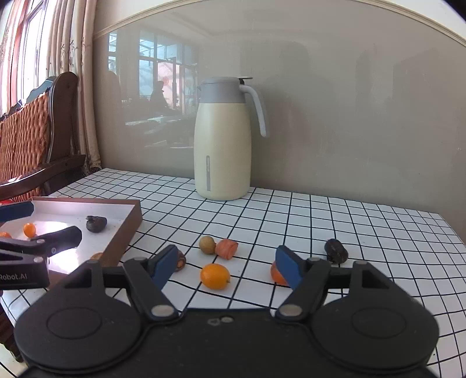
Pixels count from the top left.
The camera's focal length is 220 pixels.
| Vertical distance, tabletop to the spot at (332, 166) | 7 cm. |
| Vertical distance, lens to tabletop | 22 cm. |
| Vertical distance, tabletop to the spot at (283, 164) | 6 cm. |
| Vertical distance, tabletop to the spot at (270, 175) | 3 cm. |
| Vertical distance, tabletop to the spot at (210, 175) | 6 cm. |
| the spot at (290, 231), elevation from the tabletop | 0 cm. |
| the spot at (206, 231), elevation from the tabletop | 0 cm. |
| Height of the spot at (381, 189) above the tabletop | 3 cm. |
